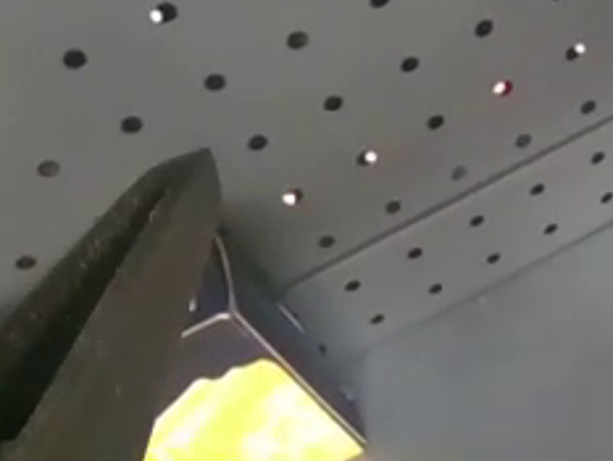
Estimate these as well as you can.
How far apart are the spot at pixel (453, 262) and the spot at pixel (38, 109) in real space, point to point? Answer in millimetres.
153 mm
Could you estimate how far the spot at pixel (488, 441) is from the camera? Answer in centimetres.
29.7 cm
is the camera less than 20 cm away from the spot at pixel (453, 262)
no
